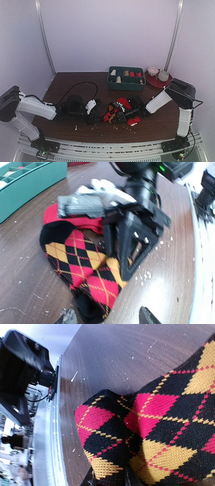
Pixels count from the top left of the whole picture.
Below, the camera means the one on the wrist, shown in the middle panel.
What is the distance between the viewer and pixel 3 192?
19.9 cm

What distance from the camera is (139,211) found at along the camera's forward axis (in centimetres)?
14.7

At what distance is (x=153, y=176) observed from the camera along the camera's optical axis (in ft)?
0.568

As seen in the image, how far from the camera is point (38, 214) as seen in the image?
26.1 centimetres

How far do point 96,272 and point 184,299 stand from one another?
0.534 feet

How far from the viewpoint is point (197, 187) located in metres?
0.504

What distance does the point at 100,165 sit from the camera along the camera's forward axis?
1.543 ft

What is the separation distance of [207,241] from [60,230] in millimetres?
365

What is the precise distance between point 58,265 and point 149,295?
5.87 inches

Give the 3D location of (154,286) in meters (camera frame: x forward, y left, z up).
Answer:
(0.188, -0.078, -0.071)

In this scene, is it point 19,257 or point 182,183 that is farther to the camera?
point 182,183

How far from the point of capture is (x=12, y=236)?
0.219 metres

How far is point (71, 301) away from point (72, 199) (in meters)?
0.136

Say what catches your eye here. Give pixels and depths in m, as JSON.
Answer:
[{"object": "argyle sock", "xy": [80, 261], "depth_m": 0.188}, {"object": "red sock", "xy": [80, 221], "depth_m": 0.232}]

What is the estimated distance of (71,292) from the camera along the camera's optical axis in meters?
0.169

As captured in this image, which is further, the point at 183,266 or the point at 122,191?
the point at 183,266

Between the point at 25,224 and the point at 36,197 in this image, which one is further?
the point at 36,197

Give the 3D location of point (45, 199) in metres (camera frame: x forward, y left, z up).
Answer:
(0.298, 0.168, 0.120)
